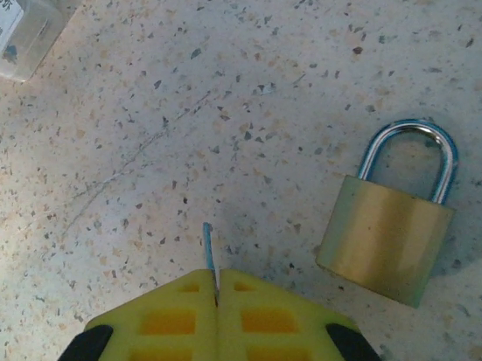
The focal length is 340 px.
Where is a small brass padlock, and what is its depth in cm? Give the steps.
Location: (385, 232)
Edge pixels: (364, 286), (428, 121)
Apparent span = sqrt((428 - 364)^2 + (286 - 121)^2) = 177 px
True span: about 4.2 cm
Distance = focal length * true span / apparent span = 340 * 4.2 / 177 = 8.1 cm
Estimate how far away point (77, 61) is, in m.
0.153
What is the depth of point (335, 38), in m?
0.100
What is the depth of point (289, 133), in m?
0.103
